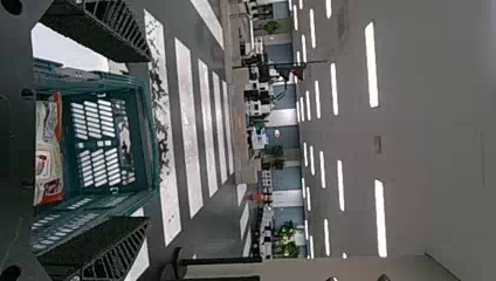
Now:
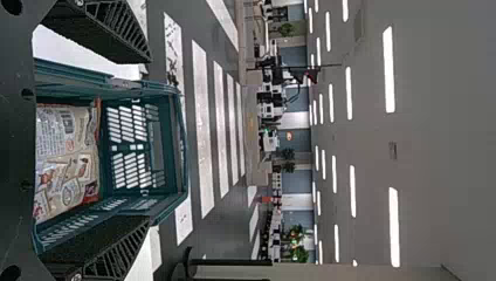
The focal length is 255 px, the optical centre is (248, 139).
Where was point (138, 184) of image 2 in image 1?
[107, 182]
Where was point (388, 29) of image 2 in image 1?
[370, 25]
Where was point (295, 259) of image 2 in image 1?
[286, 255]
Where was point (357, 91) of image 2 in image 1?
[342, 87]
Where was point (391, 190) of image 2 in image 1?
[376, 182]
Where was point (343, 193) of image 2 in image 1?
[331, 188]
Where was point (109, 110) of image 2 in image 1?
[73, 106]
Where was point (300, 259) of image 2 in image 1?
[291, 254]
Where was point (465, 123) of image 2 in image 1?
[444, 115]
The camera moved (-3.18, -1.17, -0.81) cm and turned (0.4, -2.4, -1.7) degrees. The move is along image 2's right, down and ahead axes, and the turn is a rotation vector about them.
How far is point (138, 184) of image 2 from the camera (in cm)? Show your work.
In image 1: (107, 182)
Lens distortion: small
Without the rotation = (107, 182) rotated by (-0.4, 2.4, 1.7) degrees = (119, 179)
Disparity in x = 119 − 138 = -19 px
Pixels from centre = 119 − 248 = -129 px
Depth = (focal length × move right − pixels from centre × move ahead) / disparity = (255 × (-3.18) − (-129) × (-0.81)) / (-19) = (-810.9 − 104.49) / (-19) = -915.39 / (-19) = 48.2 cm
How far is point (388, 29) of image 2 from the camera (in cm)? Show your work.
In image 1: (370, 25)
Lens distortion: small
Without the rotation = (370, 25) rotated by (-0.4, 2.4, 1.7) degrees = (386, 29)
Disparity in x = 386 − 388 = -2 px, too small to triangulate
Estimated depth ≈ 373.4 cm
